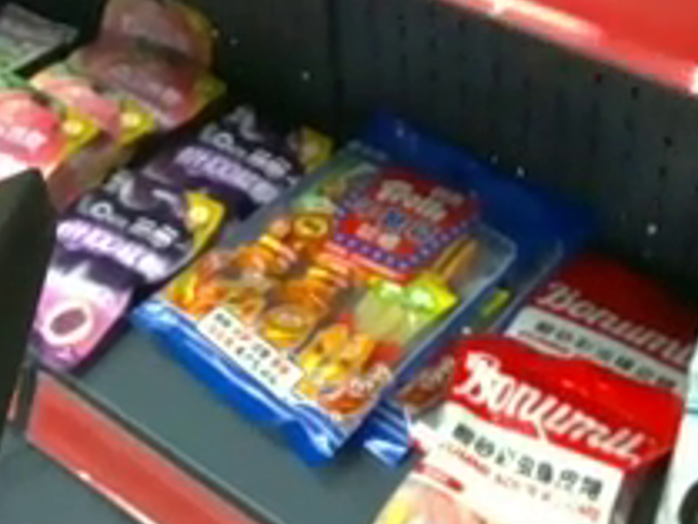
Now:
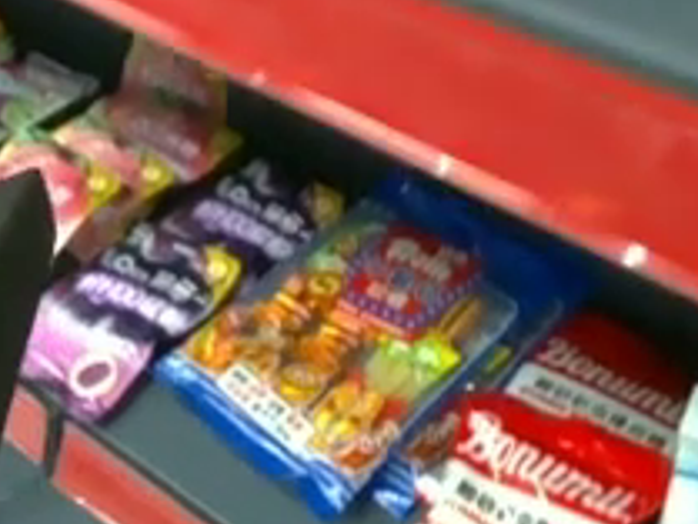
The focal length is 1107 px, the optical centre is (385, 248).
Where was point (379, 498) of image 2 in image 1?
[370, 446]
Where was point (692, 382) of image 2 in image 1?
out of view
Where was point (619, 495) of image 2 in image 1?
[626, 436]
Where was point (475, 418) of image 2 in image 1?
[472, 360]
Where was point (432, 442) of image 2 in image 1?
[426, 387]
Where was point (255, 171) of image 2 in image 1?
[240, 117]
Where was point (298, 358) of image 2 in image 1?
[284, 301]
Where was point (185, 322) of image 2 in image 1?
[165, 267]
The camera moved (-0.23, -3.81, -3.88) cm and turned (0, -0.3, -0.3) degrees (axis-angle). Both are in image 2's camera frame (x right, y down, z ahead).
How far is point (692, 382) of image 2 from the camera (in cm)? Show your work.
Same point in image 1: out of view, so can't triangulate
Depth ≈ 70.3 cm
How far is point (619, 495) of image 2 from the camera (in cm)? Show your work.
Same point in image 1: (626, 436)
Lens distortion: small
With the camera's turn undone = (626, 436) rotated by (0, 0.3, 0.3) degrees = (631, 437)
Parallax in y = 437 - 495 = -58 px
Pixels from centre = 437 - 248 = 189 px
Depth = (focal length * move down - pixels from centre * move ahead) / parallax = (1107 * (-3.81) - 189 * (-3.88)) / (-58) = (-4217.67 - (-733.32)) / (-58) = -3484.35 / (-58) = 60.1 cm
